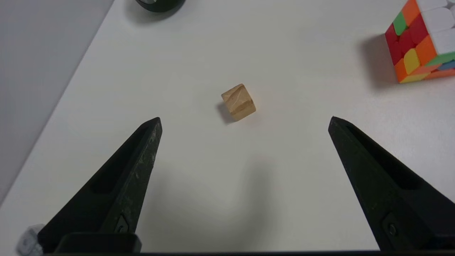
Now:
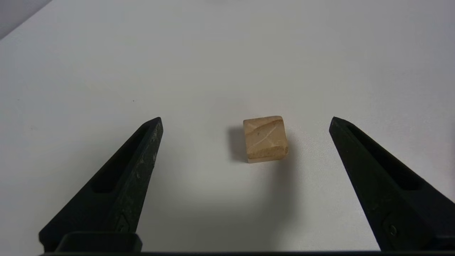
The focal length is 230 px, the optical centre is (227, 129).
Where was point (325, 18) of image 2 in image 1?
[254, 11]
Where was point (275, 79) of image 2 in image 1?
[235, 63]
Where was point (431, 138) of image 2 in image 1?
[343, 62]
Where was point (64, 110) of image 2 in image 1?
[110, 135]
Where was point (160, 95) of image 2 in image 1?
[167, 102]
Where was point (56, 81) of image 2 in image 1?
[97, 119]
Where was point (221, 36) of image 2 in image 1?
[191, 49]
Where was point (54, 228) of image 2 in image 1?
on the gripper
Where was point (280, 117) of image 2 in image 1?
[242, 84]
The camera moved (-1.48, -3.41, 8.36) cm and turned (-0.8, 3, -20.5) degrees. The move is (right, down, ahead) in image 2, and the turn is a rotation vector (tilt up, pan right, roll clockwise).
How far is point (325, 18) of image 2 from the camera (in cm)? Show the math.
Same point in image 1: (254, 11)
Lens distortion: small
With the camera's turn undone = (254, 11) rotated by (0.8, -3, 20.5) degrees = (282, 23)
Parallax in x = 282 − 325 = -43 px
Pixels from centre = 282 − 227 = 55 px
Depth = (focal length × move right − pixels from centre × move ahead) ÷ parallax = (230 × (-1.48) − 55 × 8.36) ÷ (-43) = (-340.4 − 459.8) ÷ (-43) = -800.2 ÷ (-43) = 18.6 cm
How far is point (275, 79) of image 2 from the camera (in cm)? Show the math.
Same point in image 1: (235, 63)
Lens distortion: small
With the camera's turn undone = (235, 63) rotated by (0.8, -3, 20.5) degrees = (246, 65)
Parallax in x = 246 − 275 = -29 px
Pixels from centre = 246 − 227 = 19 px
Depth = (focal length × move right − pixels from centre × move ahead) ÷ parallax = (230 × (-1.48) − 19 × 8.36) ÷ (-29) = (-340.4 − 158.84) ÷ (-29) = -499.24 ÷ (-29) = 17.2 cm
